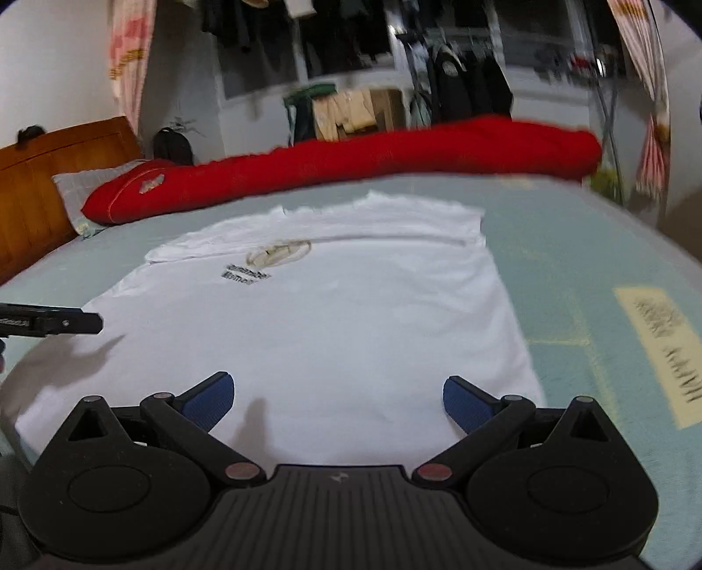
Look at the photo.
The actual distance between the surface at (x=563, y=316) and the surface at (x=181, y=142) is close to 2.27m.
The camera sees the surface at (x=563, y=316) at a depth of 0.22m.
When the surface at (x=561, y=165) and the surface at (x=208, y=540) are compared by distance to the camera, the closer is the surface at (x=208, y=540).
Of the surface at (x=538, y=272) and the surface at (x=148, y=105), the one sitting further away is the surface at (x=148, y=105).
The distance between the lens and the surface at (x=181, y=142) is 1.80m.
